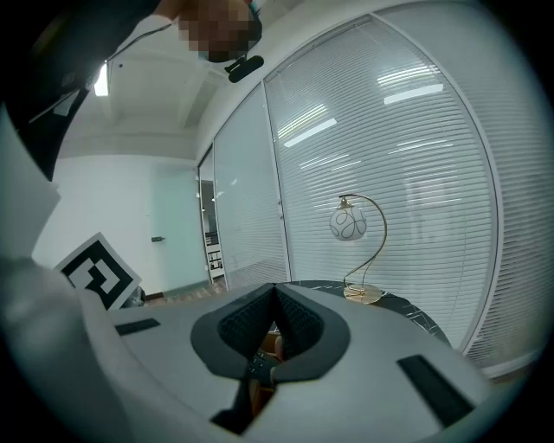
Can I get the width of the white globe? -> About 121mm
